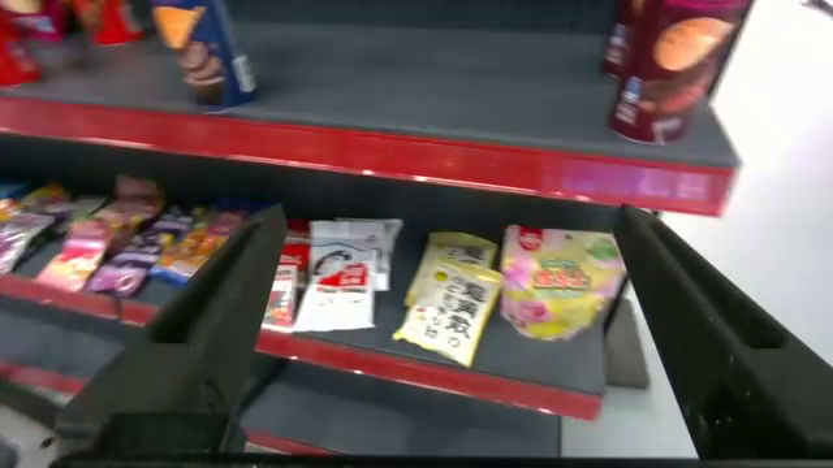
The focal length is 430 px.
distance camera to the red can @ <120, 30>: 613 mm.
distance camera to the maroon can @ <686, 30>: 301 mm.
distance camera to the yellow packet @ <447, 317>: 730 mm.
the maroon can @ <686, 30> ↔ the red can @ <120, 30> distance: 706 mm.
